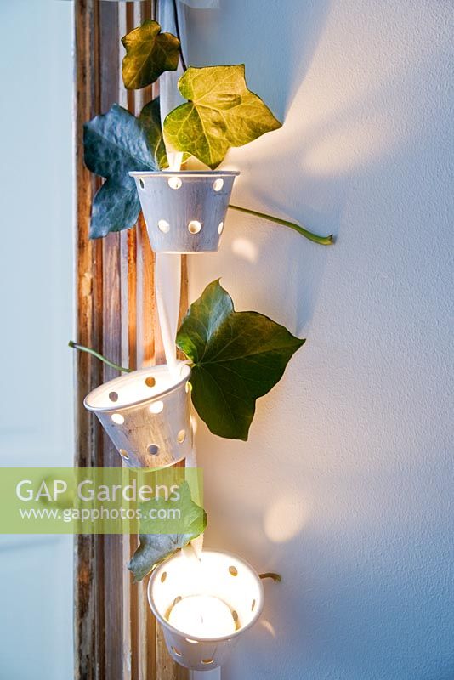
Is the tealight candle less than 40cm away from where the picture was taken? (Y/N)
N

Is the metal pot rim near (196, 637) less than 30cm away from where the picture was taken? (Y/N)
N

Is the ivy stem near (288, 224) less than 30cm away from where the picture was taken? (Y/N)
N

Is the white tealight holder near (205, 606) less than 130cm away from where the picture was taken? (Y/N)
Y

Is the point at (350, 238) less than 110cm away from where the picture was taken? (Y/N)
Y

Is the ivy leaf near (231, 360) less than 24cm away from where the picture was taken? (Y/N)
N

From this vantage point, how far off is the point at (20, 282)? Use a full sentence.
The camera sees the point at (20, 282) at a depth of 72.1cm.

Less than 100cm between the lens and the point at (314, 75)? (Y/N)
Y

